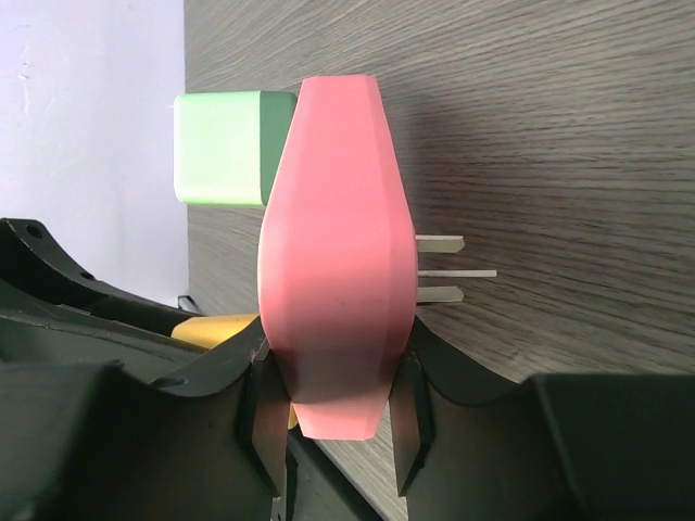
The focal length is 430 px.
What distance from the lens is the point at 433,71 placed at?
0.17 meters

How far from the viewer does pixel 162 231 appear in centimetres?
59.3

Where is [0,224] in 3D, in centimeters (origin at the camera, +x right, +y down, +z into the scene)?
(-14.7, -1.5, 17.7)

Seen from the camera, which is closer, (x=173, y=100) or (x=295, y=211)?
(x=295, y=211)

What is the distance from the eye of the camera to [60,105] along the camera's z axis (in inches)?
19.86

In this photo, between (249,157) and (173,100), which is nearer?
(249,157)

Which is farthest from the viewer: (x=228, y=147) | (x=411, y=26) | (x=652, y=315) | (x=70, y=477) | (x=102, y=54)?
(x=102, y=54)

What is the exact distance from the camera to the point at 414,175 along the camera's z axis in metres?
0.19

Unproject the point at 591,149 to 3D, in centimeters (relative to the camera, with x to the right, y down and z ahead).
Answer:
(7.1, -3.2, 12.3)

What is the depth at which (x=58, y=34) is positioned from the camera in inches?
19.31

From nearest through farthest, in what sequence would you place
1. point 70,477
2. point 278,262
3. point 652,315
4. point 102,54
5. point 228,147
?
point 70,477
point 278,262
point 652,315
point 228,147
point 102,54

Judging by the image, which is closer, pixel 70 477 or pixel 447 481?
pixel 70 477

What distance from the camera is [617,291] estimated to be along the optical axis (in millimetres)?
119

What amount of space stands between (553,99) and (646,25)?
0.092ft

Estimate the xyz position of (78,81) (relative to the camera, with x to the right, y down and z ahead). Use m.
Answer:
(-0.327, -0.215, 0.508)

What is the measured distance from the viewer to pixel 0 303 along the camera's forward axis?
139mm

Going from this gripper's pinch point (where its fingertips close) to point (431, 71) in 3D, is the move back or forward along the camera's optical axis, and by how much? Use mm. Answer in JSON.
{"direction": "forward", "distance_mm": 26}

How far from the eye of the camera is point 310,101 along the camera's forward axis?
5.35 inches

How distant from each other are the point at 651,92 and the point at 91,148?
1.934ft

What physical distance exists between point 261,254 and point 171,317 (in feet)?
0.35

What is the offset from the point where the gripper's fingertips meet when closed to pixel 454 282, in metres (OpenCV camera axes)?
(0.045, -0.009, 0.022)

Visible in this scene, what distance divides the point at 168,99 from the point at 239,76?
0.25m

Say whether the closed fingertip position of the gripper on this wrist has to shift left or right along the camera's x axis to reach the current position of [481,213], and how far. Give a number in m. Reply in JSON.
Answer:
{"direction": "right", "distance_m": 0.052}

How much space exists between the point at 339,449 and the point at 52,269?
184 mm

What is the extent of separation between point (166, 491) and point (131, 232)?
0.59 metres

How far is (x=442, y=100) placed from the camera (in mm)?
171

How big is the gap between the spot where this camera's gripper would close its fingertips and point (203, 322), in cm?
5.3
